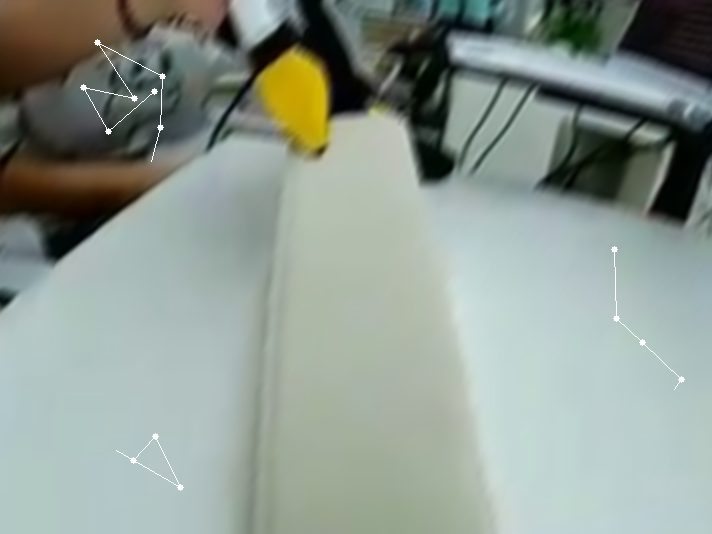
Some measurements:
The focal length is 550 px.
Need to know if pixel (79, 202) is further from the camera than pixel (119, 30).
Yep.
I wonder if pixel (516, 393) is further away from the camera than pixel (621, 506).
Yep.
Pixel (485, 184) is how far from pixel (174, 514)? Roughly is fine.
0.40 metres.
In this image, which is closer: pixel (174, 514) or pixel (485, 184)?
Pixel (174, 514).
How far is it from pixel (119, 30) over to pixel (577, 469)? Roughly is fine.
0.38 metres.
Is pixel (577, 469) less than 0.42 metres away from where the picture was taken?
Yep.
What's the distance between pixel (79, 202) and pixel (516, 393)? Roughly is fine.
0.58 metres.
